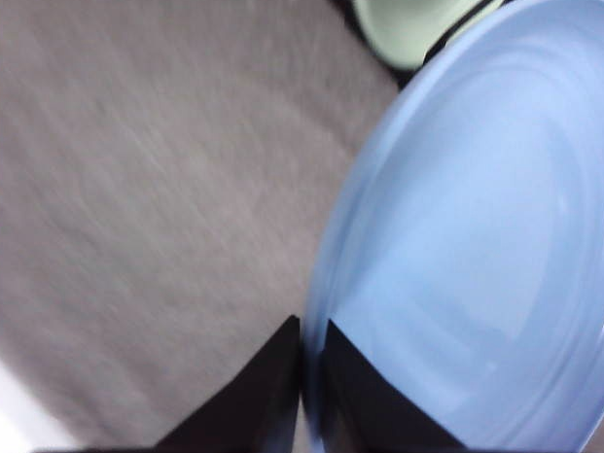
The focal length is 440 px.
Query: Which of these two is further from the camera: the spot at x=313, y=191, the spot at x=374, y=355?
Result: The spot at x=313, y=191.
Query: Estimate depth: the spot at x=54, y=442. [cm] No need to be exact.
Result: 27 centimetres.
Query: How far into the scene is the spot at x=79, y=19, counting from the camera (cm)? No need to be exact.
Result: 29 centimetres.
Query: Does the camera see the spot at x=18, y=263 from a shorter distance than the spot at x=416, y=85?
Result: No.
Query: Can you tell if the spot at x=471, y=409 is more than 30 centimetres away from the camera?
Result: No.
